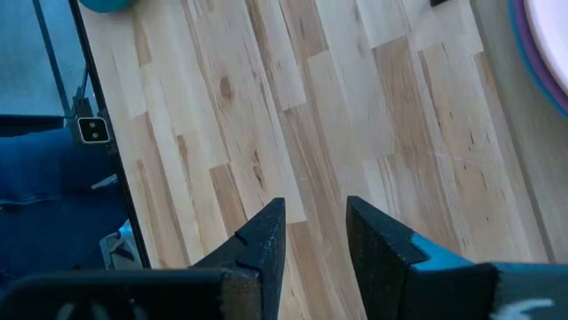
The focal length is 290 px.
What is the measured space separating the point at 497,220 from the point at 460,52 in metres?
0.175

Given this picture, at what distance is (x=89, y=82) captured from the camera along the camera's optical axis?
50.9 centimetres

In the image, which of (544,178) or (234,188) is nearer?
(544,178)

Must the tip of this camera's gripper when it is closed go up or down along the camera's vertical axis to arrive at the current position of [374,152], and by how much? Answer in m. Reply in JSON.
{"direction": "up", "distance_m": 0.027}

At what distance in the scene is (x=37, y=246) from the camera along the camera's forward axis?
2.381ft

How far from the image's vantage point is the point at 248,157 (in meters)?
0.400

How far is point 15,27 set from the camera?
1.980m

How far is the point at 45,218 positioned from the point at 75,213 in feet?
0.230

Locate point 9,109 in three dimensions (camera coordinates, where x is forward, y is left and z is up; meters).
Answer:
(2.126, 2.095, 0.376)

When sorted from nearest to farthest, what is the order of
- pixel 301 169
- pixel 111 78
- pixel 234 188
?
pixel 301 169 < pixel 234 188 < pixel 111 78

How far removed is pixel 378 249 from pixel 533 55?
0.507ft

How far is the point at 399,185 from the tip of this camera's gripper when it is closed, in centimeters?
24.3

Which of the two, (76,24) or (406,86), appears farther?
(76,24)

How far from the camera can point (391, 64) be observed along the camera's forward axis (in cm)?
31.3

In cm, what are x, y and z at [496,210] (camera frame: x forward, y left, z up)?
(28.9, -21.0, -5.1)

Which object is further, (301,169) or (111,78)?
(111,78)

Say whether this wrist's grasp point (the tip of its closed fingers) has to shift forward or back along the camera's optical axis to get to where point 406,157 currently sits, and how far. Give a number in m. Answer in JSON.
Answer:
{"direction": "forward", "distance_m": 0.209}

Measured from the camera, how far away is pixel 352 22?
12.79 inches

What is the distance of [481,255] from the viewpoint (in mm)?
299

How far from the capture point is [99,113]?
50.4 cm

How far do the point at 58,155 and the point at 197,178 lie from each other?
0.647 metres

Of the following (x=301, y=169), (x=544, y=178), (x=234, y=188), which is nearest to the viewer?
(x=544, y=178)

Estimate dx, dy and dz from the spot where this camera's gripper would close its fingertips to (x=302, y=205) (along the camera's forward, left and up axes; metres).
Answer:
(0.266, -0.006, -0.041)

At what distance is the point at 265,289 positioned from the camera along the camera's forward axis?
63 mm

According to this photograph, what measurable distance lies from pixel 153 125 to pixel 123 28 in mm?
169

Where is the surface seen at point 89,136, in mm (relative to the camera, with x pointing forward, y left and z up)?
(469, 331, 39)

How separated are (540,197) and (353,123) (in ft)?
0.639
